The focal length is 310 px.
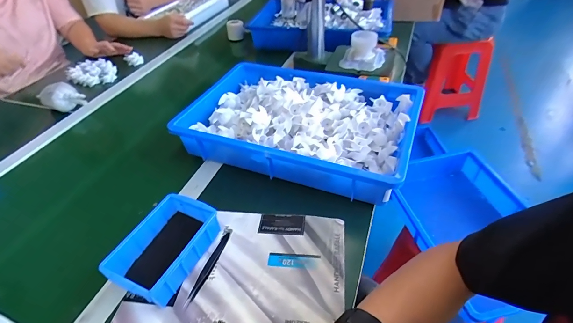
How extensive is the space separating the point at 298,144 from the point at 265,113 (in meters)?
0.089

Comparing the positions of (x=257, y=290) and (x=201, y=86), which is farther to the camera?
(x=201, y=86)

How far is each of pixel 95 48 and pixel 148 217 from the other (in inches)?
30.56

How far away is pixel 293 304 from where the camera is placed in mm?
396

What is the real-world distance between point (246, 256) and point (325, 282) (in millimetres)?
120

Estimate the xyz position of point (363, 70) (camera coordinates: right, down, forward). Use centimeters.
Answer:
(18.2, -21.3, 72.4)

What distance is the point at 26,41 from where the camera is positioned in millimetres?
1051

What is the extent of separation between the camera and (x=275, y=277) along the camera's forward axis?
426mm

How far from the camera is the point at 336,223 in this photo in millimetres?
483

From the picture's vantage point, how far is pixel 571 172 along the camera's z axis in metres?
1.913

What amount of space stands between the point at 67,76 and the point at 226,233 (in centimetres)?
81.0

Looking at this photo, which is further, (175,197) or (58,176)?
(58,176)

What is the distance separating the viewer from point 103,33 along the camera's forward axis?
1198mm

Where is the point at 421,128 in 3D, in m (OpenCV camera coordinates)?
(0.776, -0.186, 1.764)

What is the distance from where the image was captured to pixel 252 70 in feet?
2.435

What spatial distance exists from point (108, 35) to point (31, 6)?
0.240 m

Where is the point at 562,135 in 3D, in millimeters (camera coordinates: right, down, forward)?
(1714, -158, 1910)

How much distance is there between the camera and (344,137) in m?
0.566

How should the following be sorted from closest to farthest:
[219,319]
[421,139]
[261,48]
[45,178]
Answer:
[219,319] < [261,48] < [45,178] < [421,139]

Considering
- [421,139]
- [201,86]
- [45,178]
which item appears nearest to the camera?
[45,178]

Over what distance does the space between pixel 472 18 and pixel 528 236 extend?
162.6cm

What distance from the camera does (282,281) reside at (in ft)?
1.383

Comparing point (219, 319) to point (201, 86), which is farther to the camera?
point (201, 86)
